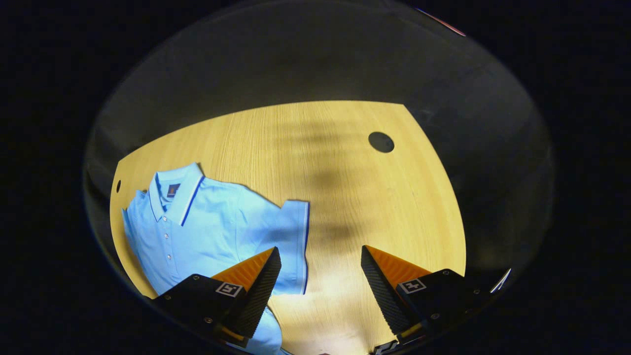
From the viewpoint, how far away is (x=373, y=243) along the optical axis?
196mm

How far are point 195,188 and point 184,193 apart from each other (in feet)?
0.10

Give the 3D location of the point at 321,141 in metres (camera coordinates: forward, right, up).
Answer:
(0.276, 0.009, 0.082)

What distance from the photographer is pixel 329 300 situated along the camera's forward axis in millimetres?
158

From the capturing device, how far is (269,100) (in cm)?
30.1

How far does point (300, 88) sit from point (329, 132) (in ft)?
0.42

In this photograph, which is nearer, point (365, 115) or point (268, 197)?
point (268, 197)

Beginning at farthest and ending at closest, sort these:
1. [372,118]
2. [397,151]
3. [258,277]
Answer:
[372,118] > [397,151] > [258,277]

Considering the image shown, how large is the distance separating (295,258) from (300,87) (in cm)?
34.8

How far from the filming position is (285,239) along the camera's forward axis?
197 mm

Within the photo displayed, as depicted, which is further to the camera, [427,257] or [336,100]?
[336,100]

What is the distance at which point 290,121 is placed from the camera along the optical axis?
298mm

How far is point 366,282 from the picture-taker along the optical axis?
0.556ft

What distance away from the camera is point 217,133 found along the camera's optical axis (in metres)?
0.28

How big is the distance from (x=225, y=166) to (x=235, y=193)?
0.214ft

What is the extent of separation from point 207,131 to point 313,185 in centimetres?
29.0

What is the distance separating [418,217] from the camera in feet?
0.70

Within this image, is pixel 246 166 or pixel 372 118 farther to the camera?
pixel 372 118

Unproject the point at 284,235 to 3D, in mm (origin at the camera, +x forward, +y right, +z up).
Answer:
(200, -43, -83)

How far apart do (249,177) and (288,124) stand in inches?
5.61

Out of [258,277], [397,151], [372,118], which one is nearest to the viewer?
[258,277]

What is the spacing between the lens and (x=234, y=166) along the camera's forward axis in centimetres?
24.8

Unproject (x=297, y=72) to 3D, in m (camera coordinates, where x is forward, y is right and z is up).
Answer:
(0.229, -0.037, 0.233)
